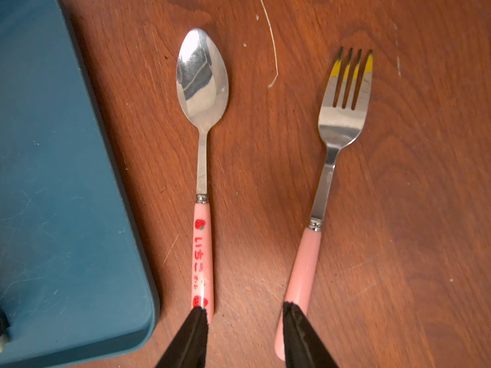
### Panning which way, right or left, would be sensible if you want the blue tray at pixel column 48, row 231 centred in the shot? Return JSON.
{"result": "left"}

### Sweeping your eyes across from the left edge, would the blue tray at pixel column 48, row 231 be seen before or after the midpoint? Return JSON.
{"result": "before"}

